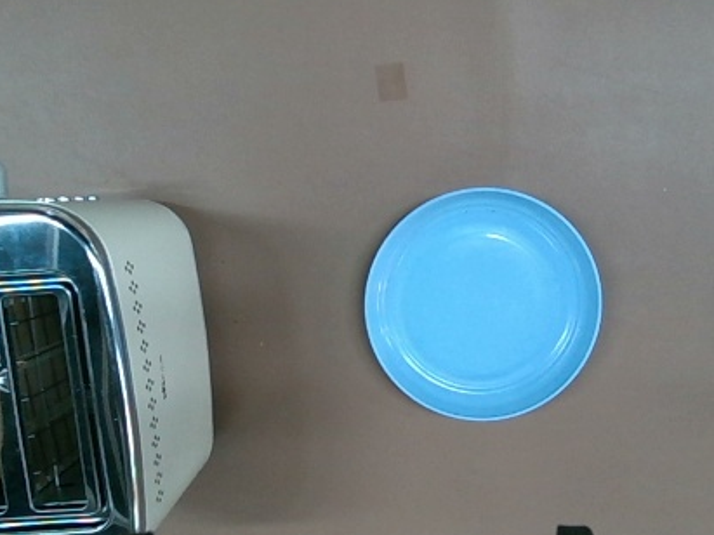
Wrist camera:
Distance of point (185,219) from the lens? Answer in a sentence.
I'd estimate 59.0 centimetres.
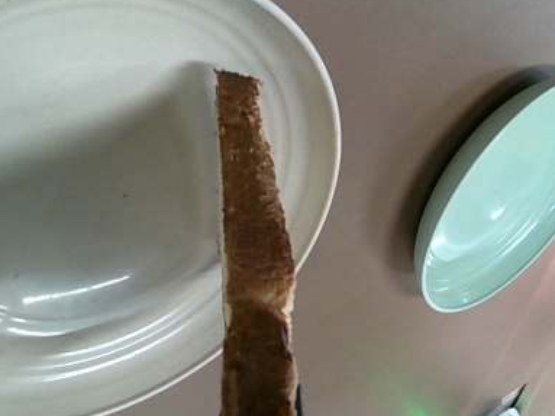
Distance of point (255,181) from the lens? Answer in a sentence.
I'd estimate 16.4 centimetres.
